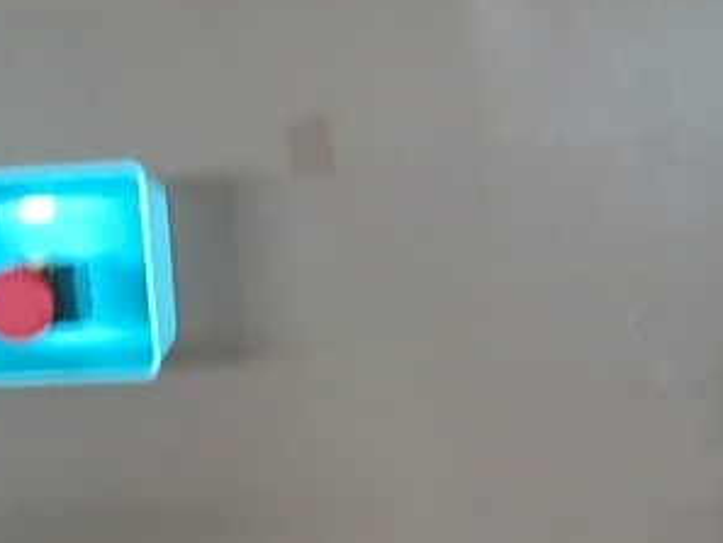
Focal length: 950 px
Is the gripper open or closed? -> The gripper can't be seen in this photo, so I can't tell.
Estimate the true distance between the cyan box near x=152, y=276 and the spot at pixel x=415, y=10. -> 8.3 inches.
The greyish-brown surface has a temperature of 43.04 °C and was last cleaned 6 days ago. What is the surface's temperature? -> 43.04 °C
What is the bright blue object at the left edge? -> Box
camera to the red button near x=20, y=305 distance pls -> 19.3 inches.
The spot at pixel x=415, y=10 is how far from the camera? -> 21.6 inches.
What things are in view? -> A cyan open box with a red round object and a dark object in it, on a plain greyish-brown surface with a small brown patch.
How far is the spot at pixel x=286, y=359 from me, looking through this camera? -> 22.2 inches.
